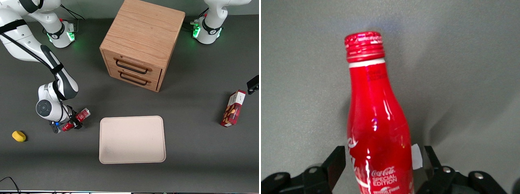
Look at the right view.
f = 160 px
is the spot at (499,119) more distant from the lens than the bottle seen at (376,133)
yes
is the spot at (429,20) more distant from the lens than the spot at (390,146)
yes
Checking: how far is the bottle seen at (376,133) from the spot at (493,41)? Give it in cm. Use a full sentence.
The bottle seen at (376,133) and the spot at (493,41) are 13.0 cm apart.
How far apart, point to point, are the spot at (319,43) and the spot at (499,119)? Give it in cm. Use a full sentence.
The Euclidean distance from the spot at (319,43) to the spot at (499,119) measures 18.7 cm.
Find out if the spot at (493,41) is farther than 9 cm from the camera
yes
